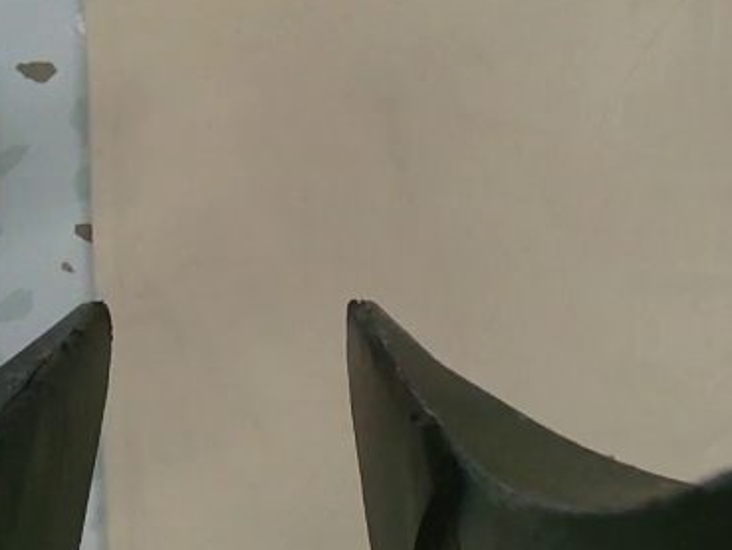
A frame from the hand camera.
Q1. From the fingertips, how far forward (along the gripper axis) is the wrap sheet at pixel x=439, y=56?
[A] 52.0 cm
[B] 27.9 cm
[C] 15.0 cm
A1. [C]

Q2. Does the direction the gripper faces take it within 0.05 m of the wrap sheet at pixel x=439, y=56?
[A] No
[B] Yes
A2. [A]

